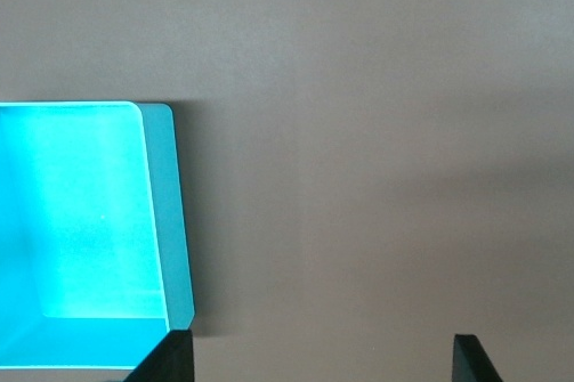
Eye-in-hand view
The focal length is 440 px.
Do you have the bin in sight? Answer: yes
